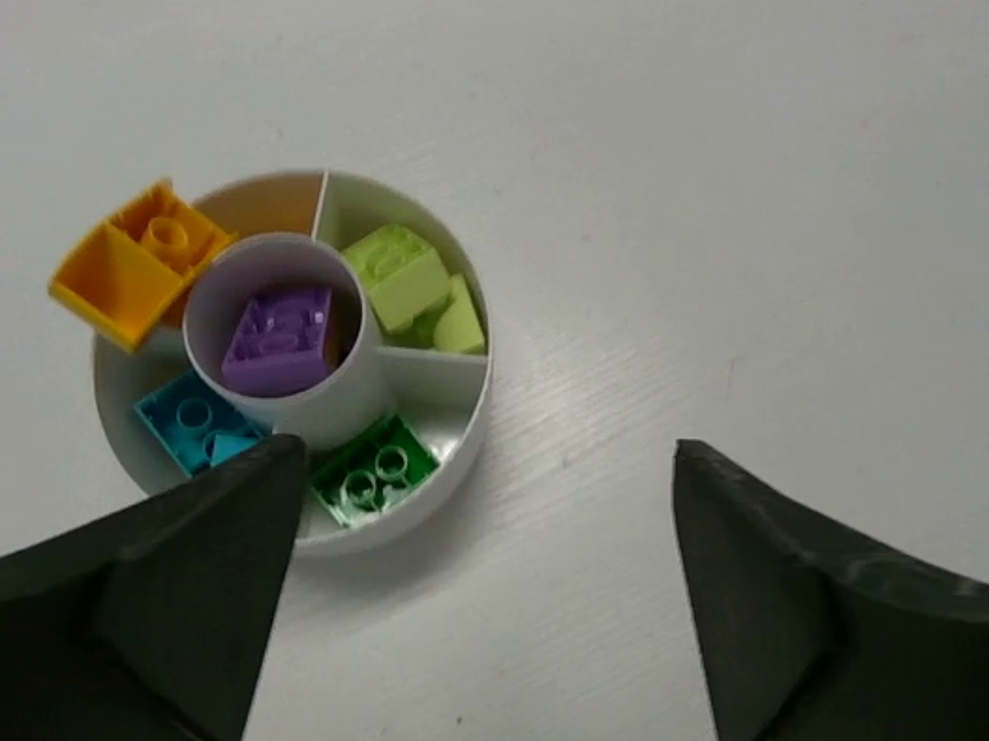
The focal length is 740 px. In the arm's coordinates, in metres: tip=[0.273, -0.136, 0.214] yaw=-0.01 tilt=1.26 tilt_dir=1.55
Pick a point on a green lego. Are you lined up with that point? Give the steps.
Green lego: at (385, 464)
Going straight down, the gripper lands at: (484, 565)
Offset right in the image ≈ -0.042 m
Offset up in the image ≈ 0.035 m
Image right, in the arm's axes = (cos(yaw), sin(yaw)) = (cos(-0.01), sin(-0.01)) = (1.000, -0.010)
Image up, in the arm's axes = (-sin(yaw), cos(yaw)) = (0.010, 1.000)
Move = offset right × image right + offset up × image up = -0.042 × (1.000, -0.010) + 0.035 × (0.010, 1.000) = (-0.042, 0.035) m
Target = tip + move = (0.273, -0.136) + (-0.042, 0.035) = (0.231, -0.101) m
Distance to move = √((-0.042)² + 0.035²) = 0.055 m
Lined up (within 0.02 m)? 0.055 ≥ 0.02, so no
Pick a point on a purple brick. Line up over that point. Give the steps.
Purple brick: at (282, 347)
Going straight down, the gripper lands at: (484, 565)
Offset right in the image ≈ -0.070 m
Offset up in the image ≈ 0.056 m
Image right, in the arm's axes = (cos(yaw), sin(yaw)) = (cos(-0.01), sin(-0.01)) = (1.000, -0.010)
Image up, in the arm's axes = (-sin(yaw), cos(yaw)) = (0.010, 1.000)
Move = offset right × image right + offset up × image up = -0.070 × (1.000, -0.010) + 0.056 × (0.010, 1.000) = (-0.069, 0.057) m
Target = tip + move = (0.273, -0.136) + (-0.069, 0.057) = (0.204, -0.079) m
Distance to move = √((-0.069)² + 0.057²) = 0.089 m
Already lined up (within 0.02 m)? 0.089 ≥ 0.02, so no
